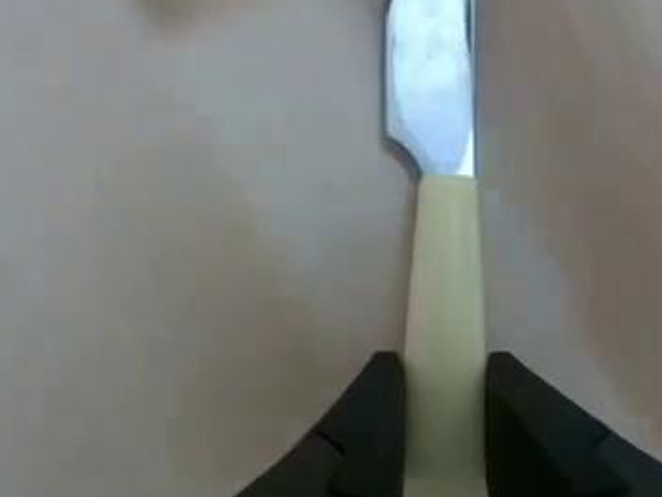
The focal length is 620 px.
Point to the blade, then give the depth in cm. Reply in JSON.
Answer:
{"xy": [431, 27], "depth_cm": 10.9}

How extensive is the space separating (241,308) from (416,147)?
0.135ft

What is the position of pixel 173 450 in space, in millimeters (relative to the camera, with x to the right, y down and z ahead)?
(-27, 35, 107)

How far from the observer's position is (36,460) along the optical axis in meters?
0.106

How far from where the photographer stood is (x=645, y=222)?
0.363ft

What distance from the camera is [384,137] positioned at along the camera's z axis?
0.362 ft

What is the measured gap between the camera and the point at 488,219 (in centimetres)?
11.0

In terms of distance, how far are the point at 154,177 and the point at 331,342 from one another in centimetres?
4.1

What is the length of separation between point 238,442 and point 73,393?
29 millimetres

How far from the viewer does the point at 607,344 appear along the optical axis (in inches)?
4.31

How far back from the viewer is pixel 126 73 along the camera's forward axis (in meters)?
0.110

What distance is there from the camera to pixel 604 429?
7.2cm

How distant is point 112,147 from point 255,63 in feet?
0.092

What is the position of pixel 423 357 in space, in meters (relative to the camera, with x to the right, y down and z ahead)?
(0.016, 0.018, 0.103)

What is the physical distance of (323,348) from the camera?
0.355 ft
